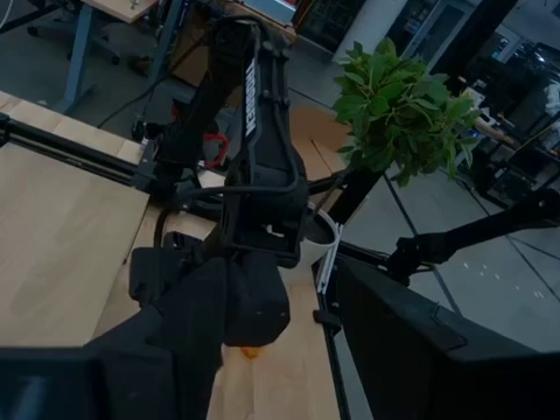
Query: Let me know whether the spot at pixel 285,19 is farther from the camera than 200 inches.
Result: No.
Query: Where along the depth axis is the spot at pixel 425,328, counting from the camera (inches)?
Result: 2.7
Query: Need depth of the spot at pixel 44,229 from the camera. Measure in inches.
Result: 15.8
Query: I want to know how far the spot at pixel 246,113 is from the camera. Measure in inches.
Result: 15.4
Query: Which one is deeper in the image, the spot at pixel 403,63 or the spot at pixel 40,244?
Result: spot at pixel 403,63
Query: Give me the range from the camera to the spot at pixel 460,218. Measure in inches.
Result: 170.2
